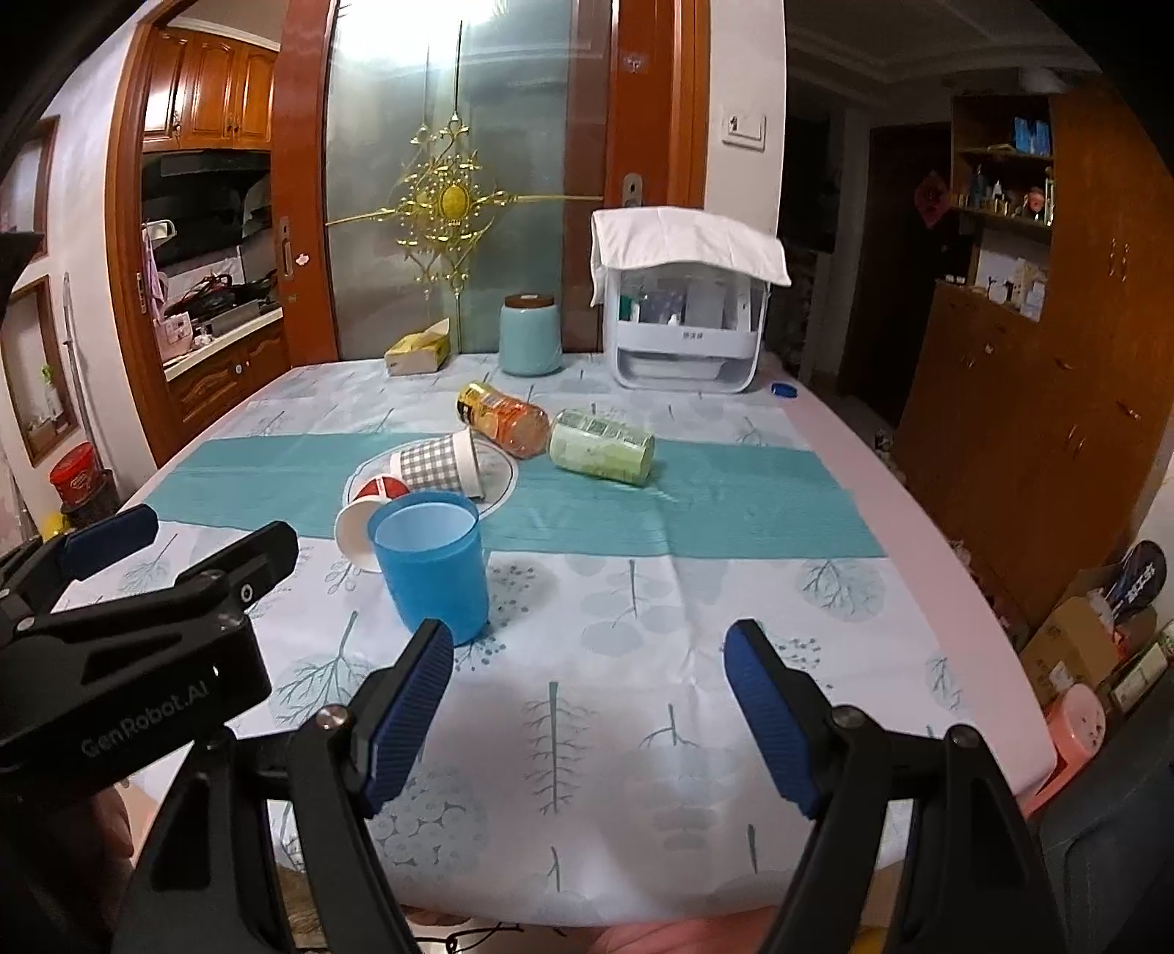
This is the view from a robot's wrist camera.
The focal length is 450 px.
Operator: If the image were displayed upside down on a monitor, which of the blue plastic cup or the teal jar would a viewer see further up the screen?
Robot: the blue plastic cup
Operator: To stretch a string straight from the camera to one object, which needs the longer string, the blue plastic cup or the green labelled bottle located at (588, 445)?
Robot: the green labelled bottle
